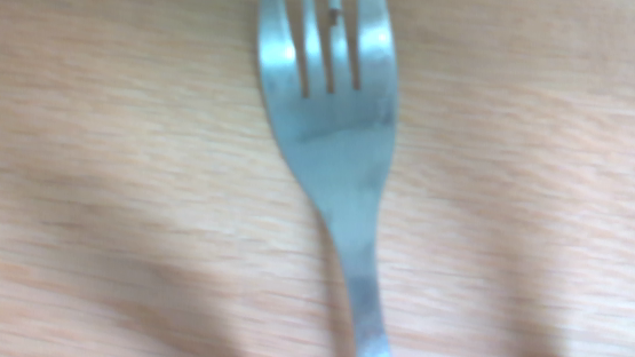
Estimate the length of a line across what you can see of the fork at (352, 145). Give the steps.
Physical size ~ 2.4 cm
Opposite edges: (281, 153), (394, 141)
Size in pixels = sqrt((394 - 281)**2 + (153 - 141)**2) = 114 px
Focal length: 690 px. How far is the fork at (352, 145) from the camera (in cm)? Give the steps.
Depth = focal length * physical size / size in pixels = 690 * 2.4 / 114 = 14.5 cm
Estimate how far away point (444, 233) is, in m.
0.150
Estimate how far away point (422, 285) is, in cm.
15.0
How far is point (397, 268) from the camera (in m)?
0.150
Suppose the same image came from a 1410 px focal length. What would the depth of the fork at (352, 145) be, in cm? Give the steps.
Depth = focal length * physical size / size in pixels = 1410 * 2.4 / 114 = 29.7 cm
